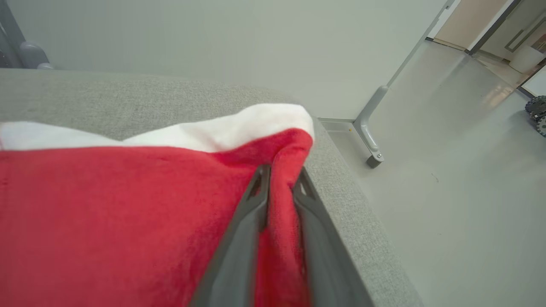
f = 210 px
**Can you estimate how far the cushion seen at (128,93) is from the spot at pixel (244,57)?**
About 35.1 cm, straight-line.

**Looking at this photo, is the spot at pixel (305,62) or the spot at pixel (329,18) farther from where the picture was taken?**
The spot at pixel (305,62) is more distant.

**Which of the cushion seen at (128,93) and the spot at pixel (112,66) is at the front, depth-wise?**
I'd say the cushion seen at (128,93).

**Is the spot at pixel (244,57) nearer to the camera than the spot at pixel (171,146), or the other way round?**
The spot at pixel (171,146) is nearer the lens.

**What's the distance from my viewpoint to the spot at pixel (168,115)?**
I'd estimate 18.3 cm.

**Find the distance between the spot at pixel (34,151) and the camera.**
Its depth is about 11.4 cm.

